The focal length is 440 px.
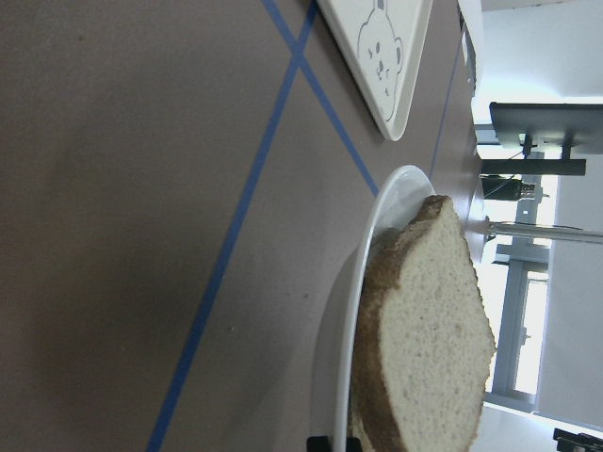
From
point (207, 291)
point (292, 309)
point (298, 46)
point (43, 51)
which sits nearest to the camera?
point (43, 51)

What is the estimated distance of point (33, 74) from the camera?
14.9 centimetres

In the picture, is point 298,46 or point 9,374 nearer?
point 9,374

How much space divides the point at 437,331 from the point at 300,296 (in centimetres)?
13.9

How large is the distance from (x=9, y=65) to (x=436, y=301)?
0.201m

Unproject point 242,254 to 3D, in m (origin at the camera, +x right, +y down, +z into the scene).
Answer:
(-0.036, 0.016, 0.266)

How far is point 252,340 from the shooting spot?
28.6 centimetres

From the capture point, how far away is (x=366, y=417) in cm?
17.7

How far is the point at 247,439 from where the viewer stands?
0.964 ft

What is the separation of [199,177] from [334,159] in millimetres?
161

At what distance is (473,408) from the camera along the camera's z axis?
0.788 ft

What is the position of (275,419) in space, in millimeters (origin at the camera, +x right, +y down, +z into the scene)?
(-19, 143, 326)

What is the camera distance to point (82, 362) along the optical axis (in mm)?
178

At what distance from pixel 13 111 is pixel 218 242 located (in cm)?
12.0

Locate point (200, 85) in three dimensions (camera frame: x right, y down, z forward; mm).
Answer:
(-51, -72, 219)

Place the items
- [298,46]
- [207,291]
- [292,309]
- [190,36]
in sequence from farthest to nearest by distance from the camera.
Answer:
[292,309] → [298,46] → [207,291] → [190,36]

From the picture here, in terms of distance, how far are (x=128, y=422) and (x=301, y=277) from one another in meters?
0.162

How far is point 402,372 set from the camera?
0.184m

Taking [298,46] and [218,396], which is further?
[298,46]

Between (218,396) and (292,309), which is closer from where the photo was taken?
(218,396)

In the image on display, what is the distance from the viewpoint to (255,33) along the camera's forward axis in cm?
25.3

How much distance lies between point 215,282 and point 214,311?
0.016 metres

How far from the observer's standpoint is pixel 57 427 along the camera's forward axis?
0.171 m
